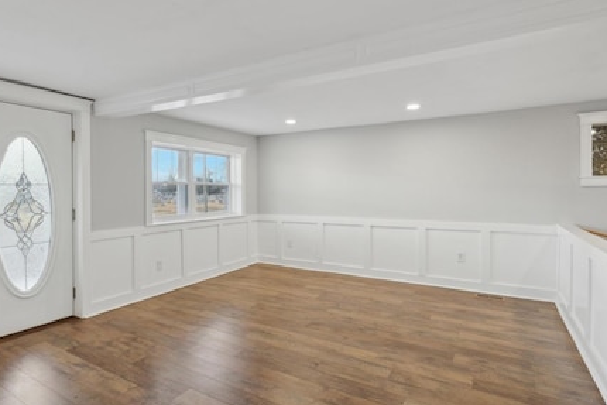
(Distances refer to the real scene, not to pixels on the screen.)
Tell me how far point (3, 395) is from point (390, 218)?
4.74 metres

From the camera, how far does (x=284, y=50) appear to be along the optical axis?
254cm

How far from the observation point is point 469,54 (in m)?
2.24

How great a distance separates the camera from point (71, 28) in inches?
82.3

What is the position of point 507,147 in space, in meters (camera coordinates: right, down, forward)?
(2.57, -0.71, 4.73)

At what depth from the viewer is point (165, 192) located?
15.9ft

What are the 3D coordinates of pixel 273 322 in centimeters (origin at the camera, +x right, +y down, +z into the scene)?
(-33, 123, 364)

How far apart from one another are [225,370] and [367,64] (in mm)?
2439

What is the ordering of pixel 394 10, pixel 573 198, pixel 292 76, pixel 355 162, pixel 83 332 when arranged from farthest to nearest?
pixel 355 162, pixel 573 198, pixel 83 332, pixel 292 76, pixel 394 10

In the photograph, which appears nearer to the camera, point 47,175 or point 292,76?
point 292,76

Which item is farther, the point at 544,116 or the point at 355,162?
the point at 355,162

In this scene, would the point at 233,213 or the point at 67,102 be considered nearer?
the point at 67,102

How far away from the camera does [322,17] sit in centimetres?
210

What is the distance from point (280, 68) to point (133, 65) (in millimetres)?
1228

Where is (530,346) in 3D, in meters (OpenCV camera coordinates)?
(1.93, 1.23, 3.24)

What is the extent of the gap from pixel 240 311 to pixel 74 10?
10.4ft

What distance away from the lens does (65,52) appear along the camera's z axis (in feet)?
8.03

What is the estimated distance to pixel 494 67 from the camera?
3054 millimetres

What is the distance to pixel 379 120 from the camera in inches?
205

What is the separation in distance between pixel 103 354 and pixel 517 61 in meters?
4.11

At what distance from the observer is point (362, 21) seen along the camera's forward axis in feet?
7.09

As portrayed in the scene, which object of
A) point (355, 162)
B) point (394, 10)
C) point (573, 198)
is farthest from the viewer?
point (355, 162)

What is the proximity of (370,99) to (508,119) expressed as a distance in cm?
198
